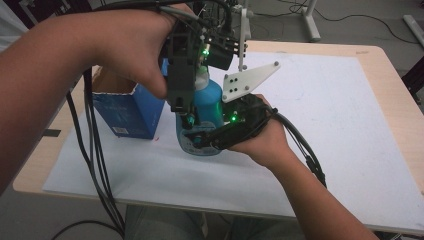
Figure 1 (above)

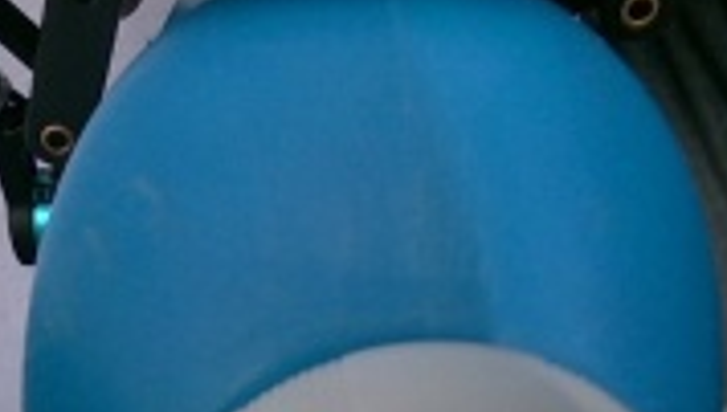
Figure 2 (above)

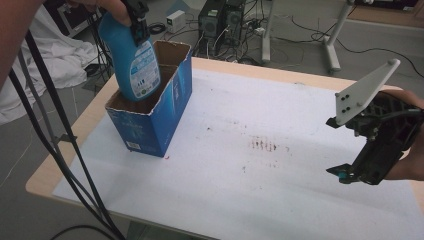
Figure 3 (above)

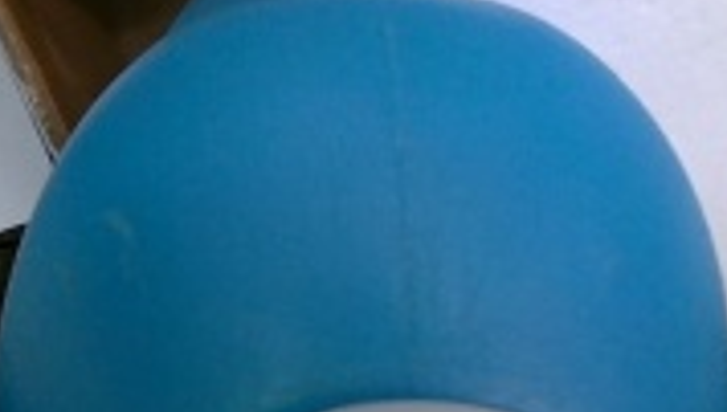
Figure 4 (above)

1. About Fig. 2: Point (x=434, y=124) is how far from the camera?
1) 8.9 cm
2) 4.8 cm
1) 8.9 cm
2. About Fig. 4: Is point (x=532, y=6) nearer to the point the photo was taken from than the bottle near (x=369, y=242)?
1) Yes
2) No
2) No
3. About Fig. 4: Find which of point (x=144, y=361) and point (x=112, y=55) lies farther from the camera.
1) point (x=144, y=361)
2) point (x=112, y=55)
2) point (x=112, y=55)
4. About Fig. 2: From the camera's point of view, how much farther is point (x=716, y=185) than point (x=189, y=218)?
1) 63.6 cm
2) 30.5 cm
2) 30.5 cm
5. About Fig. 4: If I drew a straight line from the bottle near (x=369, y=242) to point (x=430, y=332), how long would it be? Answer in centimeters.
0.8 cm
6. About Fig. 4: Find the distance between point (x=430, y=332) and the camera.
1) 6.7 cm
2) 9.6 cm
1) 6.7 cm
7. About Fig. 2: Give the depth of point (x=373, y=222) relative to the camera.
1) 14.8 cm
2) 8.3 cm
2) 8.3 cm
